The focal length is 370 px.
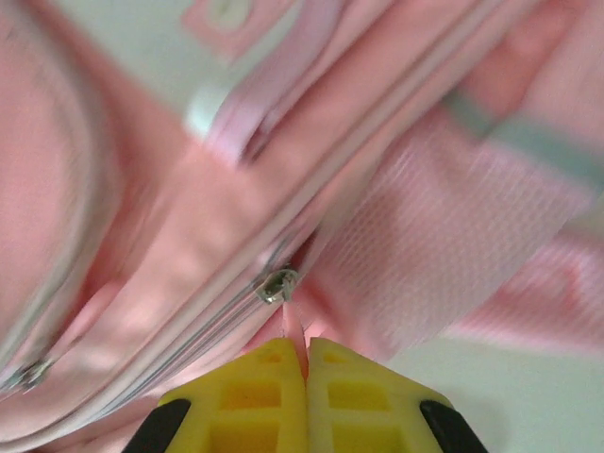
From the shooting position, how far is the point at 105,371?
13.7 centimetres

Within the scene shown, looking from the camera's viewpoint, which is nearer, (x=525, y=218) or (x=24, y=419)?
(x=525, y=218)

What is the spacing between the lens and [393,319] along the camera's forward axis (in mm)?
130

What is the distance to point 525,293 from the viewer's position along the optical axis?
0.137 metres

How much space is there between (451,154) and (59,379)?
0.546 feet

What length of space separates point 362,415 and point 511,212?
0.085 meters

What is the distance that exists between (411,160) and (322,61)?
1.67 inches

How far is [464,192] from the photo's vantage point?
11.7 centimetres

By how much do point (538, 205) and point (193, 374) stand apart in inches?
5.27

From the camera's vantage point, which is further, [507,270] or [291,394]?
[507,270]

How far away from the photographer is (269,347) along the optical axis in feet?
0.281

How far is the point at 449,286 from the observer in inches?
4.83

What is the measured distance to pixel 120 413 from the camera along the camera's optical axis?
153 mm

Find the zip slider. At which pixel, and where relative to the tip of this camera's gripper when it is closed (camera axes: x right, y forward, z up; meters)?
(276, 284), offset (-0.009, 0.031, 0.014)

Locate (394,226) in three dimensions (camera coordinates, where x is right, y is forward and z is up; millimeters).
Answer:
(31, 124, 0)

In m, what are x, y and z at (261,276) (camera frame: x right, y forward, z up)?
(-0.013, 0.123, -0.017)

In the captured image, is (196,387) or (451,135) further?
(451,135)

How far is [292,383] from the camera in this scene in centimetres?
7.0
